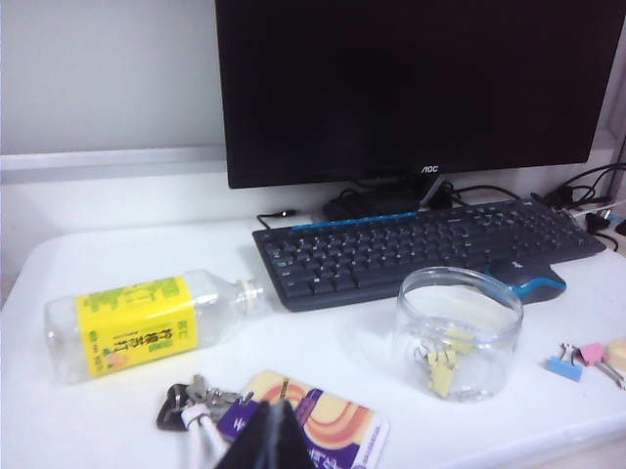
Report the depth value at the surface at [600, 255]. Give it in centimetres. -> 59.1 cm, roughly.
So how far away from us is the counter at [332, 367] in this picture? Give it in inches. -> About 15.0 in.
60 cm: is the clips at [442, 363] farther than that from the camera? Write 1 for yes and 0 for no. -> 0
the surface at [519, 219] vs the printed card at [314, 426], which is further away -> The surface at [519, 219] is more distant.
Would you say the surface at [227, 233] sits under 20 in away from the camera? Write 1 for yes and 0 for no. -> 0
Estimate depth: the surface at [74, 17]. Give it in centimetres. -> It's 50.8 cm away.
